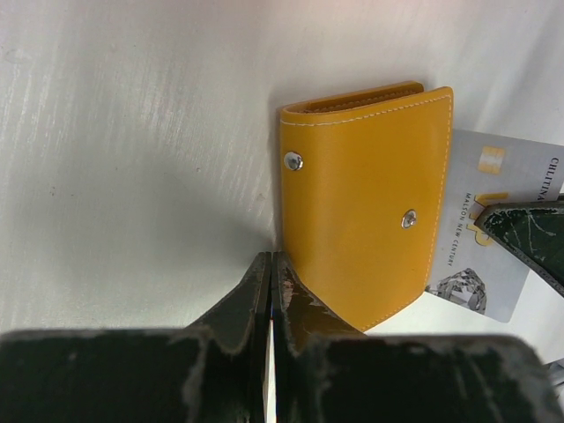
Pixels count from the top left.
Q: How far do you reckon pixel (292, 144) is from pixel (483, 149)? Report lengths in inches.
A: About 4 inches apart.
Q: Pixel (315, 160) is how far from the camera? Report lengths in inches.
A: Around 5 inches.
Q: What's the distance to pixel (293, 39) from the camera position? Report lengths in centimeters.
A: Its depth is about 12 centimeters.
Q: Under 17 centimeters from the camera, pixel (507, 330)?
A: no
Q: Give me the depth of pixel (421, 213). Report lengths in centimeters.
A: I'd estimate 17 centimeters.
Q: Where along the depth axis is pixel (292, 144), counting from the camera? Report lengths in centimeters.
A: 13 centimeters.
